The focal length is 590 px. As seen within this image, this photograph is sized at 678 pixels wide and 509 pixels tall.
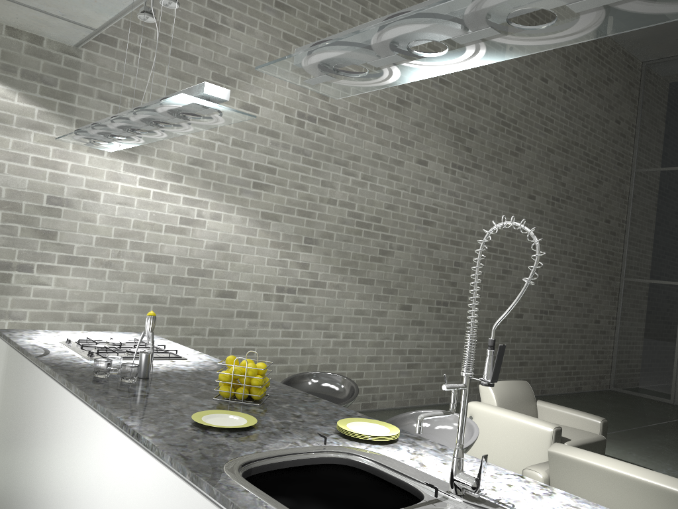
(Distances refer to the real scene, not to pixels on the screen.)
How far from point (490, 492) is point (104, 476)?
122 centimetres

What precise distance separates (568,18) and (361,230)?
5392 millimetres

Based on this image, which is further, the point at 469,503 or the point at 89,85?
the point at 89,85

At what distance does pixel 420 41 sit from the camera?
1373 mm

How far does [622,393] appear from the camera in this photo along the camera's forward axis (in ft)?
33.9

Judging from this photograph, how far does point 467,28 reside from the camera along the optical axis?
118 centimetres

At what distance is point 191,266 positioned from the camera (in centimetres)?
518

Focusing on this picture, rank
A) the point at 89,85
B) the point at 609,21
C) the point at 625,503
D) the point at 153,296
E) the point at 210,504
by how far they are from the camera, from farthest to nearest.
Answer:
the point at 153,296 → the point at 89,85 → the point at 625,503 → the point at 210,504 → the point at 609,21

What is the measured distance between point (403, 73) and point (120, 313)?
3959 mm

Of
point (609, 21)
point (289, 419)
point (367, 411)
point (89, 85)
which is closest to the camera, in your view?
point (609, 21)

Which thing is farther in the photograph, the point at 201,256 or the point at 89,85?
the point at 201,256

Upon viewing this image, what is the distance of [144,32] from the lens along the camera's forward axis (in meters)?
4.81

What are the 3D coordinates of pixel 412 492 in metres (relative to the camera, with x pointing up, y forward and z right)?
(-0.65, 1.61, 0.20)

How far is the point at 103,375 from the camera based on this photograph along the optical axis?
2.42 metres

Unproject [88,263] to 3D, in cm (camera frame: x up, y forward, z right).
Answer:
(-7, 461, -197)

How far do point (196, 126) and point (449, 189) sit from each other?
17.8 ft

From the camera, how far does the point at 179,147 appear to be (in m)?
5.05

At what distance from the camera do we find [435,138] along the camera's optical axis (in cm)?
718

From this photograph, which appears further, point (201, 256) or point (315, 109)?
point (315, 109)

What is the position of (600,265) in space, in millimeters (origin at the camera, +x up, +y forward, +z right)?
(-188, 10123, 4515)

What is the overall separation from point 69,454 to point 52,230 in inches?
106

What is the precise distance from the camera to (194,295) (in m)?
5.21

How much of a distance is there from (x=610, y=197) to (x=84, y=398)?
1000cm
